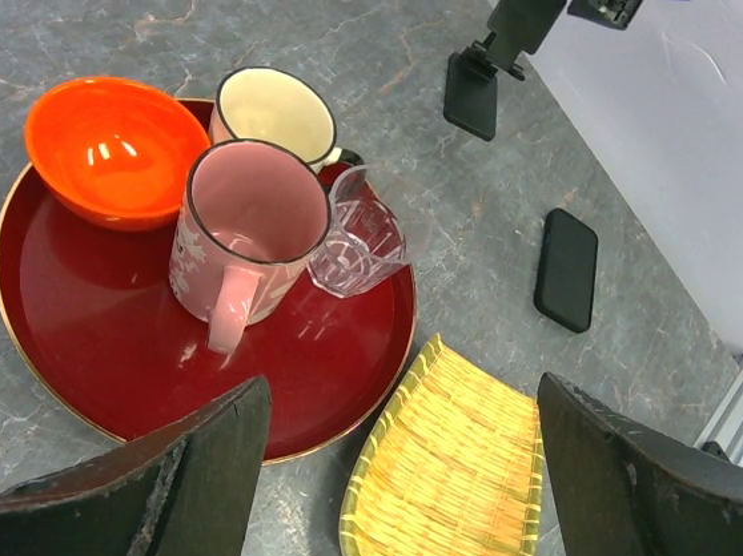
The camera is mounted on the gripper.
lateral move to align with the orange bowl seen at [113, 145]	0.209 m to the left
lateral correction for the round red tray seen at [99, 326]	0.210 m to the left
the pink cup L/R of the fingertips	Left
